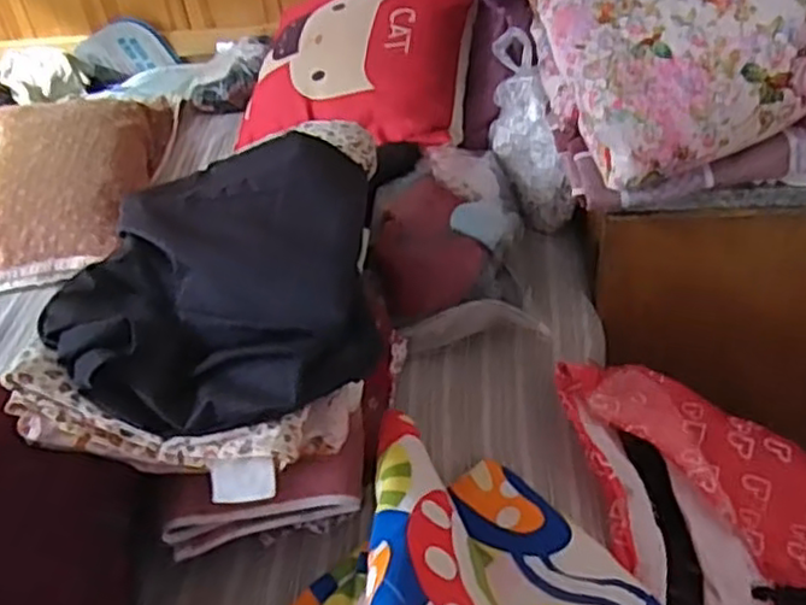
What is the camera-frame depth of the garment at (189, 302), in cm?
67.2
